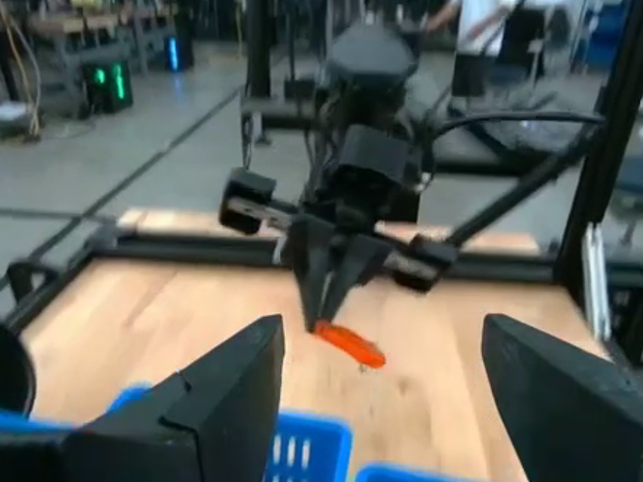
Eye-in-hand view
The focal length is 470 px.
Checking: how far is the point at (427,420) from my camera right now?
Looks like 470 mm.
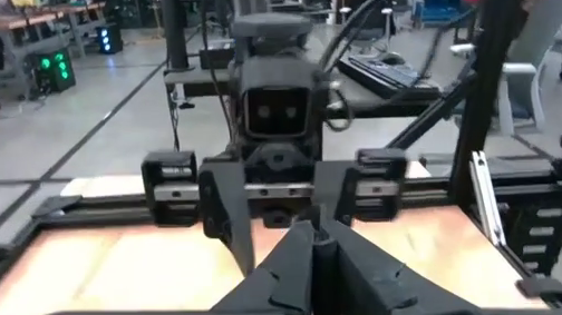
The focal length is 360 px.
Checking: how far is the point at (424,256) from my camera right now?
Looks like 517 mm.
